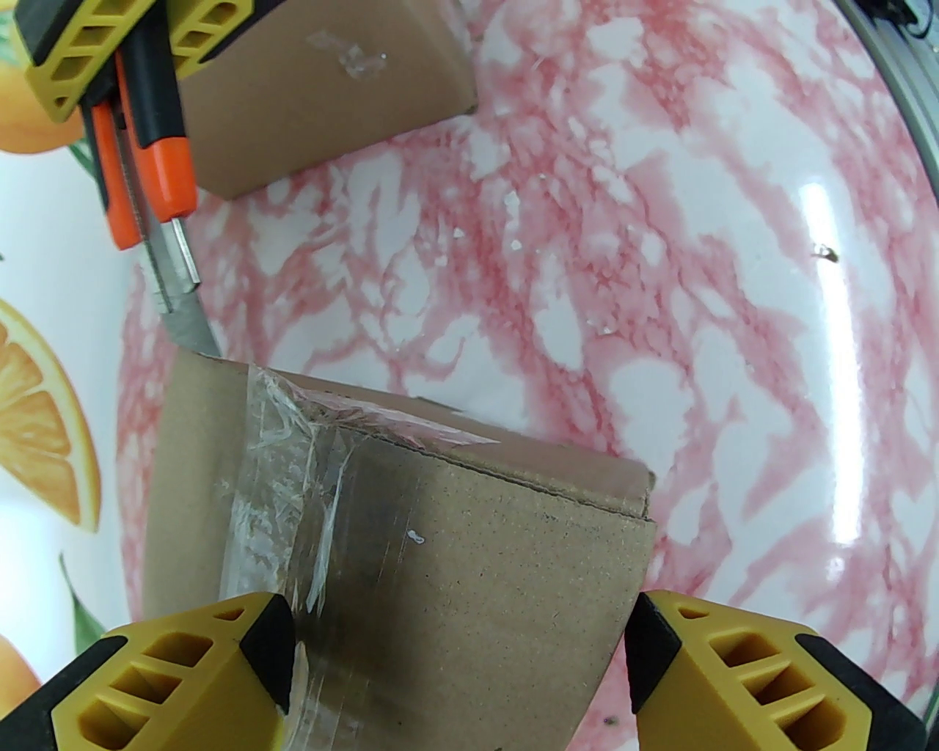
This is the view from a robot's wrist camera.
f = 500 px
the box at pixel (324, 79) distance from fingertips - 27.7 cm.
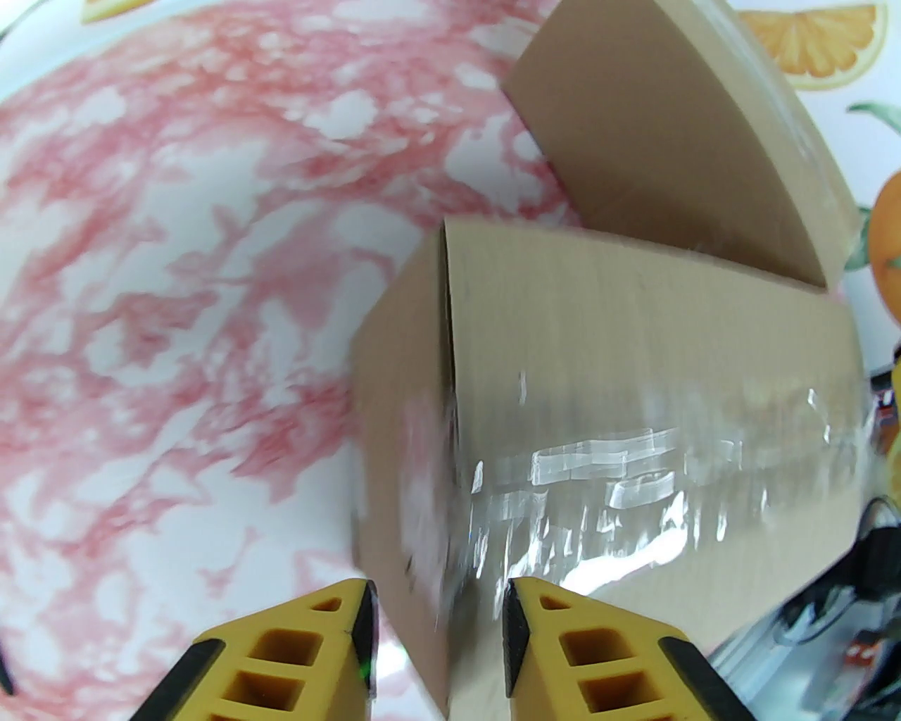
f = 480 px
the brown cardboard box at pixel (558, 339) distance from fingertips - 6.4 cm.
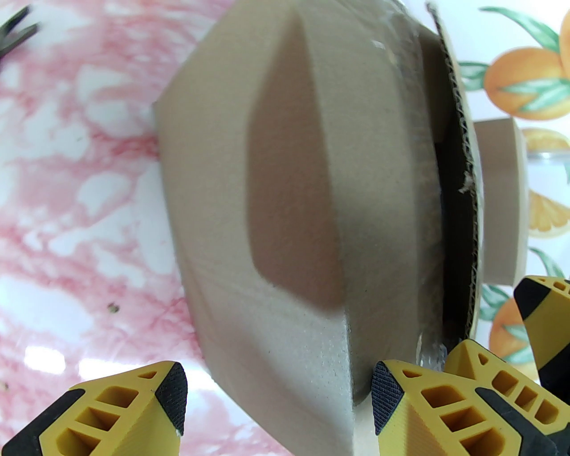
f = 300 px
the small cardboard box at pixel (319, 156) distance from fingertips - 6.9 cm.
